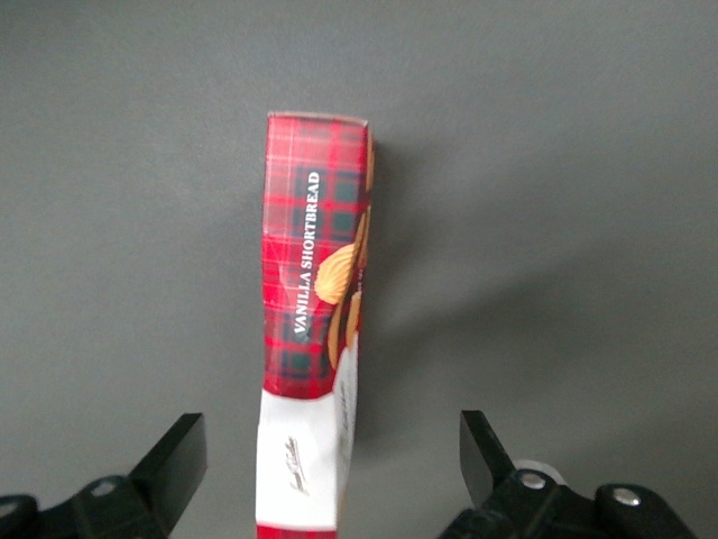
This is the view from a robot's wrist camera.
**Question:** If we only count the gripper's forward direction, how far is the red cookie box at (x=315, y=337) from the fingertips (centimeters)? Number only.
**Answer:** 2.1

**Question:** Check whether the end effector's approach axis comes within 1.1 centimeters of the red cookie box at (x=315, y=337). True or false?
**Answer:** False.

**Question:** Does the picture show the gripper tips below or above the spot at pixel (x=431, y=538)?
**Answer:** Above.

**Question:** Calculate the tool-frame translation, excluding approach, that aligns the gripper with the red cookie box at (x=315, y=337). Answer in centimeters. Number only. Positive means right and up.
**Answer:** -0.7, 2.4

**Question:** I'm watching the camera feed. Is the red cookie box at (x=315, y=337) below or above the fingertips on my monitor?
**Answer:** Above.

